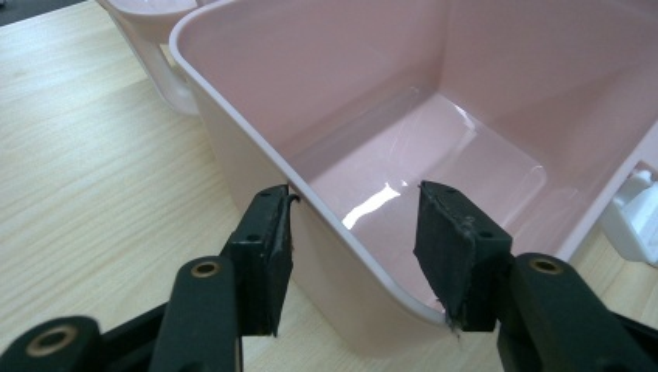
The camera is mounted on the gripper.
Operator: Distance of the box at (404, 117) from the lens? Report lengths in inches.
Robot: 11.4in.
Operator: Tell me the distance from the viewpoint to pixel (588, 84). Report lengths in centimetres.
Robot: 21.0cm.
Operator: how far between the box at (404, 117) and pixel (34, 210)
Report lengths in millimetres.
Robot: 282mm.
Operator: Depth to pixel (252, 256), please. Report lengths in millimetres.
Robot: 69mm.
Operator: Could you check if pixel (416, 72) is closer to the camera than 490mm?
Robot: Yep.
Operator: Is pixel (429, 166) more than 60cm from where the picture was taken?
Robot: Nope.
